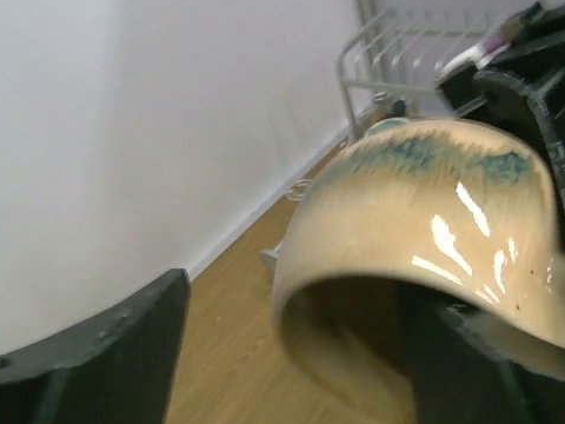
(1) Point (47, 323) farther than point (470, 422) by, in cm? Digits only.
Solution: 54.5
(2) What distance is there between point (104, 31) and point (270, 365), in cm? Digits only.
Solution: 47.0
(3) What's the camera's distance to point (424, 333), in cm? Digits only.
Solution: 12.0
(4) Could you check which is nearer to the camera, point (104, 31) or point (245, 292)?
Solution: point (104, 31)
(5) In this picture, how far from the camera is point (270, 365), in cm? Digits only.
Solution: 58.6
